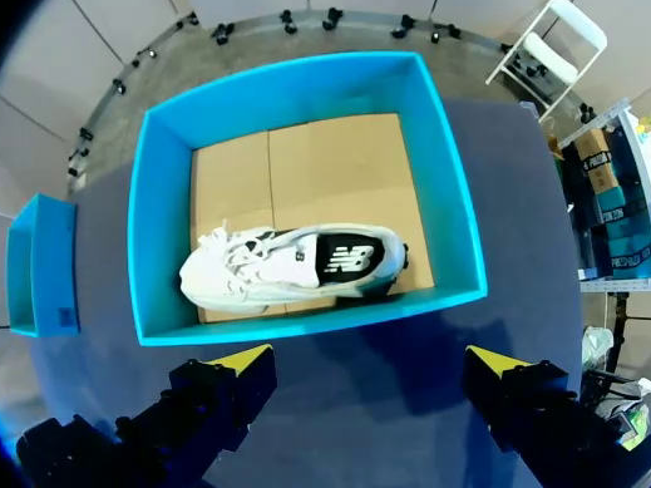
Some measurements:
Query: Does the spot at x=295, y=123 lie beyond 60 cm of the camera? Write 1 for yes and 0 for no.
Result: 0
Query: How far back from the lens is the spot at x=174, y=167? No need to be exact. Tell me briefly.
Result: The spot at x=174, y=167 is at a depth of 35 cm.
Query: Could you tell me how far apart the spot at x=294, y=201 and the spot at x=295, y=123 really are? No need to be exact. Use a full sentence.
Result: The real-world distance between the spot at x=294, y=201 and the spot at x=295, y=123 is approximately 13 cm.
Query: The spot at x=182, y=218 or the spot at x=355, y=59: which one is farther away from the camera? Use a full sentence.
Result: As for the spot at x=182, y=218 and the spot at x=355, y=59, the farther away is the spot at x=182, y=218.
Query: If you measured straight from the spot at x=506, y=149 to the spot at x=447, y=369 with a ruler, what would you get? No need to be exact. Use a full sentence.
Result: In the real scene, the spot at x=506, y=149 and the spot at x=447, y=369 are separated by 39 cm, point to point.
